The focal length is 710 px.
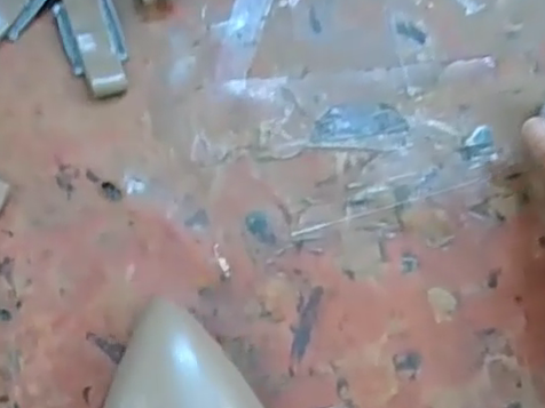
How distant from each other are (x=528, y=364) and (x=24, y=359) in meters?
0.235

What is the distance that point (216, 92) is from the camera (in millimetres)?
356

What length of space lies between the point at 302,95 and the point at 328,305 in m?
0.104

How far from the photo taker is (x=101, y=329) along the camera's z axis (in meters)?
0.326

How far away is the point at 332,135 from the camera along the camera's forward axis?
1.187 ft

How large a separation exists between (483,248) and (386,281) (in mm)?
49

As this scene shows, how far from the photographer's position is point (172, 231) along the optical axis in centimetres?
33.9

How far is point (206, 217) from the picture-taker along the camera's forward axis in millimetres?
342

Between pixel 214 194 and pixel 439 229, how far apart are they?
0.355 feet

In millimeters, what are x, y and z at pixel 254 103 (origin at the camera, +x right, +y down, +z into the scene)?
(-10, -50, 358)

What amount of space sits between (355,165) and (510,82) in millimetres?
87

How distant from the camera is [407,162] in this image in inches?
14.32

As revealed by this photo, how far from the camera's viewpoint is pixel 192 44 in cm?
36.0

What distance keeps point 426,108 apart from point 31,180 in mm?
197

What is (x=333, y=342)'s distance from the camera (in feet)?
1.121

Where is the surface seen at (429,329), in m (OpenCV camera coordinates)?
(0.071, 0.059, 0.350)

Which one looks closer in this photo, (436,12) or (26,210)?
(26,210)

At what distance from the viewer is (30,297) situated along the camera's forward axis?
322mm

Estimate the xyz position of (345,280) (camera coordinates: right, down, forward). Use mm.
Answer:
(33, 37, 349)

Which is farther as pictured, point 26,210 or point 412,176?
point 412,176
